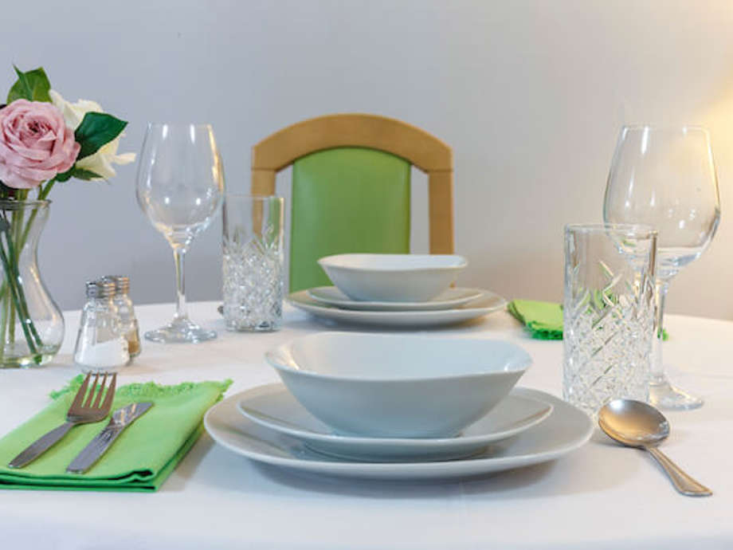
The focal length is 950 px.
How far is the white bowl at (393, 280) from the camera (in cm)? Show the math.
Edge pixels: (318, 264), (466, 266)
Real span ≈ 19.8 cm
Span in pixels = √((466 − 318)² + (266 − 264)²) = 148 px
Depth = focal length × real span / span in pixels = 950 × 19.8 / 148 = 127.1 cm
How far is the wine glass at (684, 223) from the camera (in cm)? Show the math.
Edge pixels: (662, 125), (662, 408)
Real span ≈ 25.6 cm
Span in pixels = 408 − 125 = 283 px
Depth = focal length × real span / span in pixels = 950 × 25.6 / 283 = 85.9 cm
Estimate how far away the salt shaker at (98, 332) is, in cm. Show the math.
Edge pixels: (103, 279), (101, 373)
Real span ≈ 9.6 cm
Span in pixels = √((103 − 101)² + (373 − 279)²) = 94 px
Depth = focal length × real span / span in pixels = 950 × 9.6 / 94 = 97.0 cm
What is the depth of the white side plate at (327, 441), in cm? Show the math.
Edge pixels: (238, 410), (549, 416)
Real span ≈ 21.9 cm
Span in pixels = √((549 − 238)² + (416 − 410)²) = 311 px
Depth = focal length × real span / span in pixels = 950 × 21.9 / 311 = 66.9 cm
